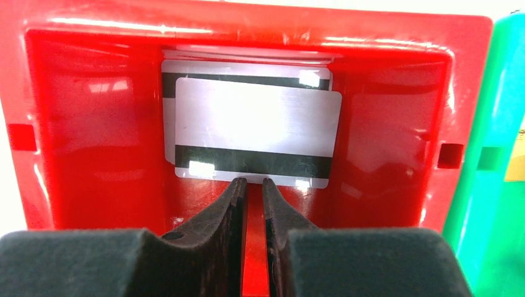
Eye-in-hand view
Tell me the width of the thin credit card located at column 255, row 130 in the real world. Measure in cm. 5.1 centimetres
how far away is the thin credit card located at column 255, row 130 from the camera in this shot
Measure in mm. 137 millimetres
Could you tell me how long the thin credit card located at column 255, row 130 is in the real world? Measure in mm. 81 millimetres
